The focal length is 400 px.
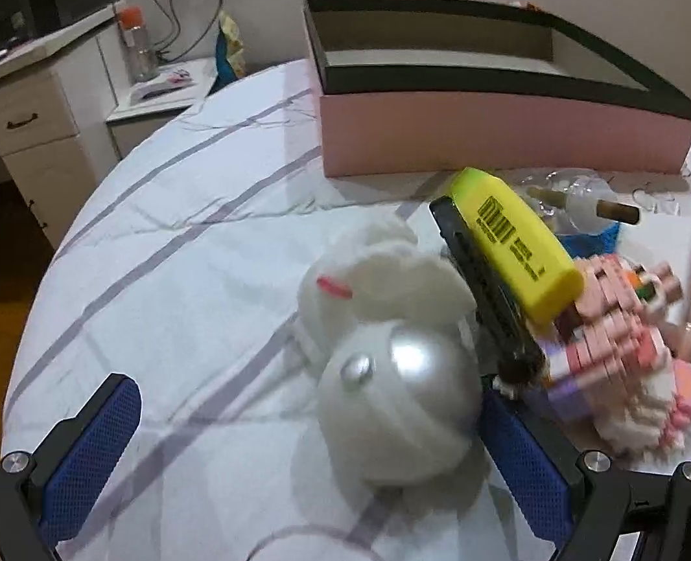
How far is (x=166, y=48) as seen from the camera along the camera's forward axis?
3.513 ft

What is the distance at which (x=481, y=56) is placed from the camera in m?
0.339

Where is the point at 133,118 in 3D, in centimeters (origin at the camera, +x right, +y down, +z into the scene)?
(-56.1, -43.6, 89.9)

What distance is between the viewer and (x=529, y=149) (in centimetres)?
19.9

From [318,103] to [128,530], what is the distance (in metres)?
0.185

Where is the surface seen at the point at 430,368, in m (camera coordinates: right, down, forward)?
(0.019, 0.020, 0.086)

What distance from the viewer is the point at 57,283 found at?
0.150 metres

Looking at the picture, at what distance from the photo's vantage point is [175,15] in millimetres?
993

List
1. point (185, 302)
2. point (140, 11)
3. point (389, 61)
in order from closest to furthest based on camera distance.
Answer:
point (185, 302), point (389, 61), point (140, 11)

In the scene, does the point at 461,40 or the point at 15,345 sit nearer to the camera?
the point at 461,40

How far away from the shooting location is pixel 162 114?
905 millimetres

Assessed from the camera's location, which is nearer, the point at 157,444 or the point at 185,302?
the point at 157,444

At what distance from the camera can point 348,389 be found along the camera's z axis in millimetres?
86

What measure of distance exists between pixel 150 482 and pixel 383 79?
0.600ft

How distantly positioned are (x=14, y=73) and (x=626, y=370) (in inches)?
43.47

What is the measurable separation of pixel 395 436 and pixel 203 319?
0.086 metres

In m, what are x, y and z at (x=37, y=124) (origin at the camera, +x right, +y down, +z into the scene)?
(-0.750, -0.383, 0.709)

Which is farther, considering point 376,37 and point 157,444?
point 376,37

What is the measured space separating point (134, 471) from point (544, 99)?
240 mm

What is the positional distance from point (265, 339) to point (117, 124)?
3.504 ft

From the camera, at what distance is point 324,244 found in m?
0.165

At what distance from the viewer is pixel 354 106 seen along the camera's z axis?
0.568ft

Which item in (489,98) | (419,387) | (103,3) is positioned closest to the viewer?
(419,387)
